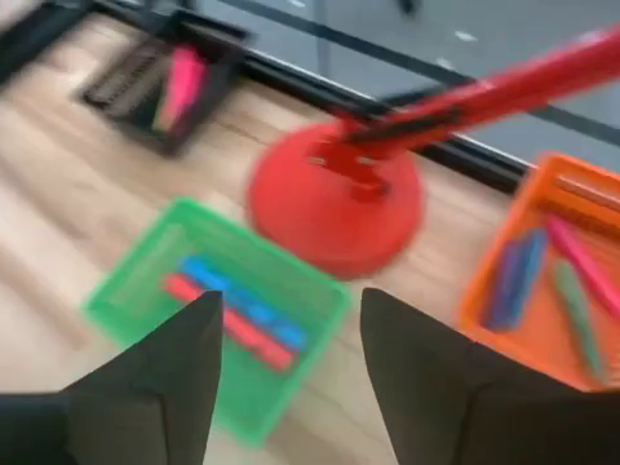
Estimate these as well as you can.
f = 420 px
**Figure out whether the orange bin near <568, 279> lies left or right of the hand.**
Right.

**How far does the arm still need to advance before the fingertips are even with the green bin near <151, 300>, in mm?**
203mm.

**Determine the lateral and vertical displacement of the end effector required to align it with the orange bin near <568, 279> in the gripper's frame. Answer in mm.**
220mm to the right and 81mm down.

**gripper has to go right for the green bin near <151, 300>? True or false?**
False.

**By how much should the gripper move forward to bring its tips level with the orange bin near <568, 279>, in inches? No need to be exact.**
7in.

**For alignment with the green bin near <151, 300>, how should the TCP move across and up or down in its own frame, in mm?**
94mm to the left and 113mm down.

